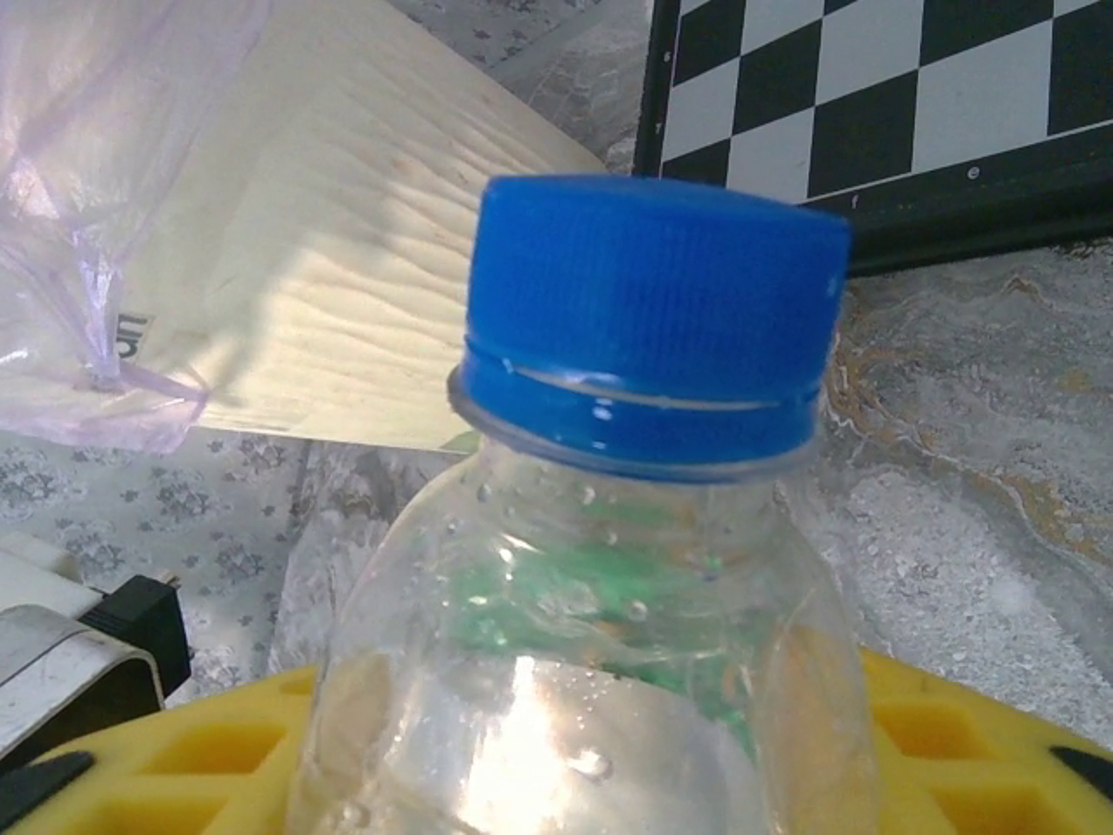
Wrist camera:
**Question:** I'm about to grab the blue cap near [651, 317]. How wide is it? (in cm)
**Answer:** 2.6cm.

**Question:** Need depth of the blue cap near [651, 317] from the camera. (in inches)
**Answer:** 2.4in.

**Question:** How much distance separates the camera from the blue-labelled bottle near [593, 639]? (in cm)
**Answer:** 6.5cm.

